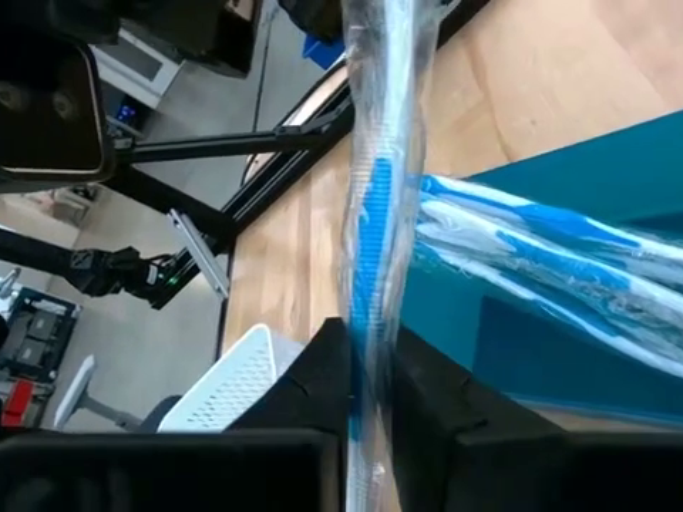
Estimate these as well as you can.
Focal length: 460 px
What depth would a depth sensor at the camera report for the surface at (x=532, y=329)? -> 0.25 metres
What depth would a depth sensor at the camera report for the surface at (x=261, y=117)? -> 3.32 metres
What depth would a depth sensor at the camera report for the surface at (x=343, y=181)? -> 0.53 metres
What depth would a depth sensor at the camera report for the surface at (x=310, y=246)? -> 0.52 metres
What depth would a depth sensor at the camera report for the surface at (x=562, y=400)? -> 0.23 metres
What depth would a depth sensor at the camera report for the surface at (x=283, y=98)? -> 3.10 metres
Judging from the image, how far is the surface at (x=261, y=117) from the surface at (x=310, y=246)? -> 3.02 metres
